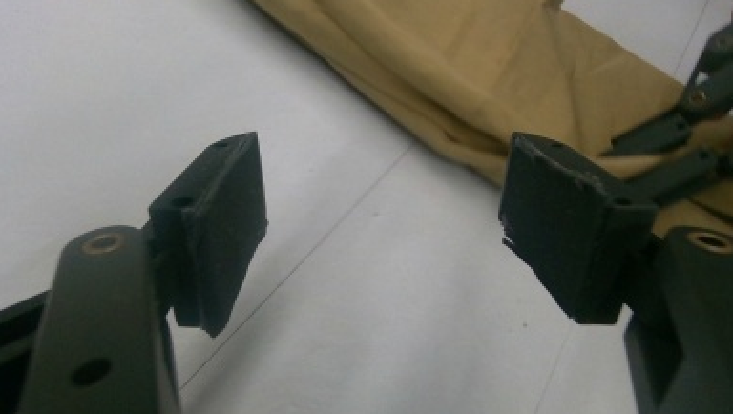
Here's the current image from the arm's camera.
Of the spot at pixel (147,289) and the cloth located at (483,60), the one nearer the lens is the spot at pixel (147,289).
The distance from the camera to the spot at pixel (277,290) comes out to 13.5 cm.
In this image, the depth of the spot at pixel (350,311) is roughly 13.9 cm.
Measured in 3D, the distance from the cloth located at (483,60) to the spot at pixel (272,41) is 10.2 cm.
